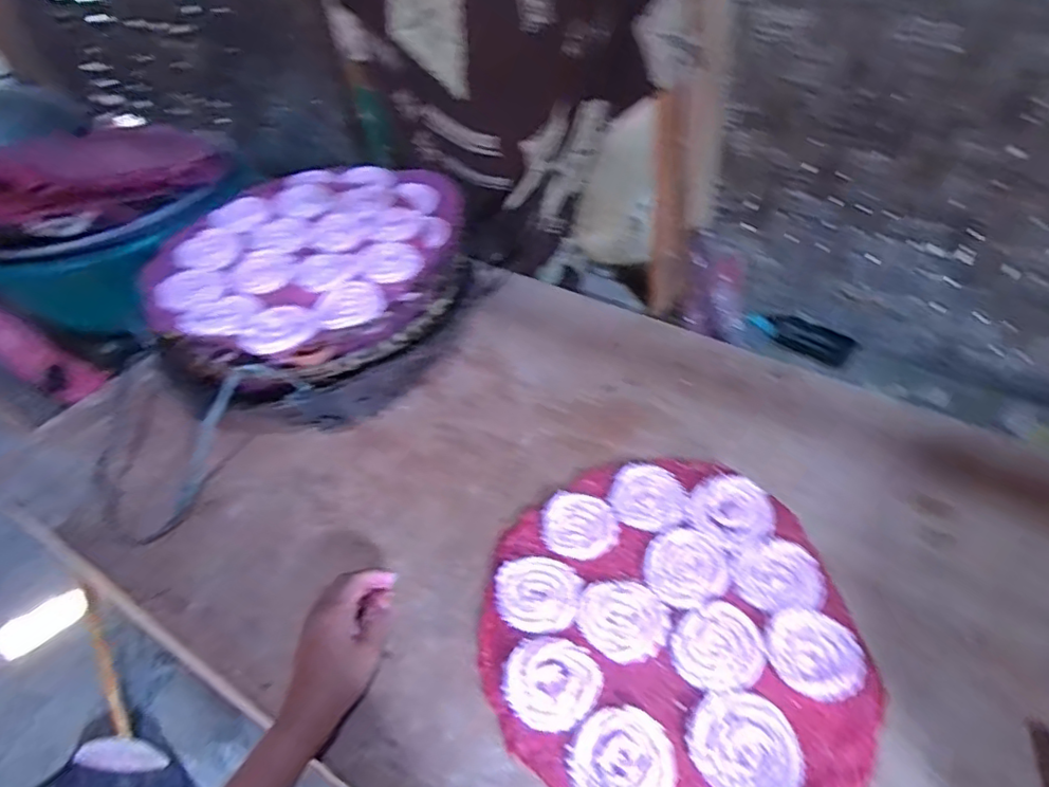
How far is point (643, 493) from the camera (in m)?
0.652
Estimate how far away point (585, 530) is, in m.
0.633
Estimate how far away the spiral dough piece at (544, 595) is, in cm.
58.9
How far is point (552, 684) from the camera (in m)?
0.523
